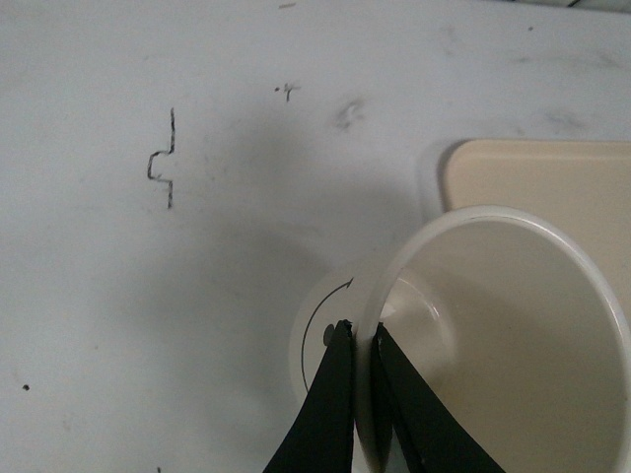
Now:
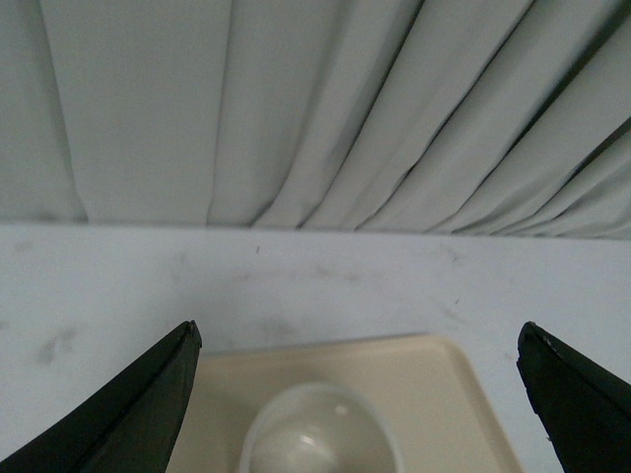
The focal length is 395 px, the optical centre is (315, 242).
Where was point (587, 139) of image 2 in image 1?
out of view
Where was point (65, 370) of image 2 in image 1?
[365, 140]
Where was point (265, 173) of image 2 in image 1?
out of view
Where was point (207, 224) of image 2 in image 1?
out of view
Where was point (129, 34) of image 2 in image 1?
out of view
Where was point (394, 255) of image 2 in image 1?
out of view
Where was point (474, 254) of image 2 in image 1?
out of view
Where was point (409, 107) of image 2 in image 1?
out of view
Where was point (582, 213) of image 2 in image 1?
out of view
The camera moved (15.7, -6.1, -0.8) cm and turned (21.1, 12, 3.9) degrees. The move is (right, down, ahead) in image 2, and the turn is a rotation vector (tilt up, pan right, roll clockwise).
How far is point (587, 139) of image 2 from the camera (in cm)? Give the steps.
In image 1: out of view, so can't triangulate
Estimated depth ≈ 39.3 cm
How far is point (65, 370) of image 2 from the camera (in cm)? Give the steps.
In image 1: (365, 140)
Lens distortion: small
Without the rotation = (365, 140) rotated by (-21.1, -12, -3.9) degrees = (279, 288)
Parallax in x = 279 - 65 = 214 px
Pixels from centre = 279 - 315 = -36 px
Depth = (focal length · move right - pixels from centre · move ahead) / parallax = (395 · 15.7 - (-36) · (-0.8)) / 214 = (6201.5 - 28.8) / 214 = 6172.7 / 214 = 28.8 cm
